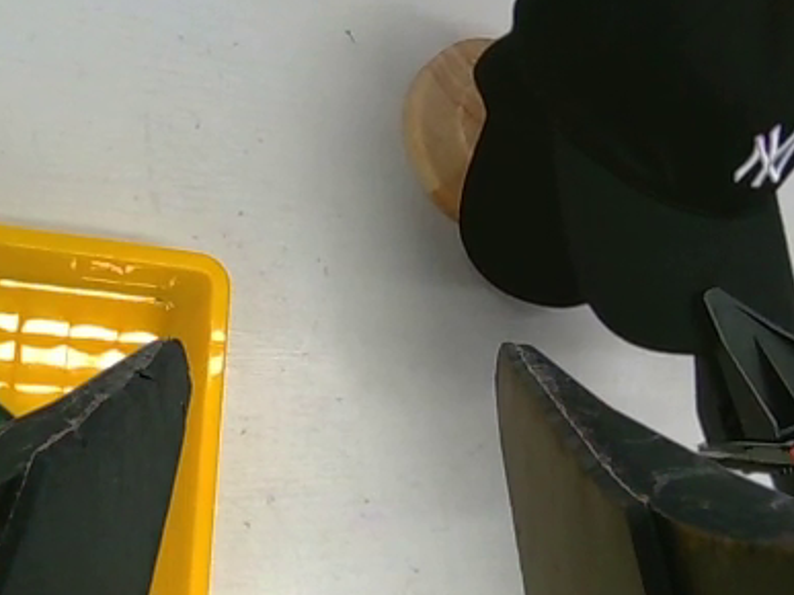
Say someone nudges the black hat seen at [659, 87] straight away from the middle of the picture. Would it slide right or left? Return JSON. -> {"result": "right"}
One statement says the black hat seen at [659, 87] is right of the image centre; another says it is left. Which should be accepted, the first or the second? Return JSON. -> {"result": "the first"}
